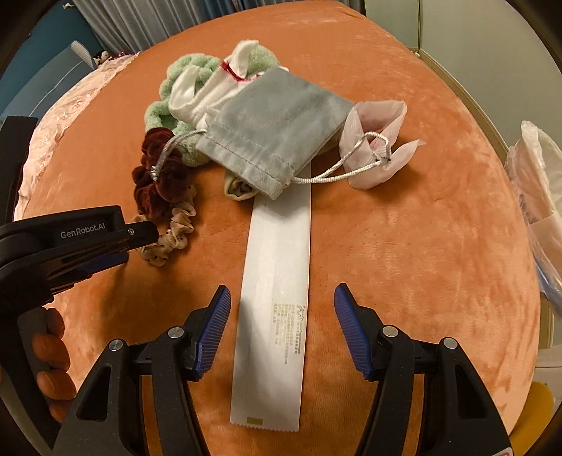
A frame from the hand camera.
Work out how far point <286, 214> is from the camera's viewpoint.
(A) 152 mm
(B) 232 mm
=> A
What's the range from the camera to point <280, 153>?
(A) 396 mm
(B) 229 mm
(C) 132 mm
=> C
Give me the depth of point <264, 368>.
(A) 228 mm
(B) 463 mm
(C) 112 mm
=> C
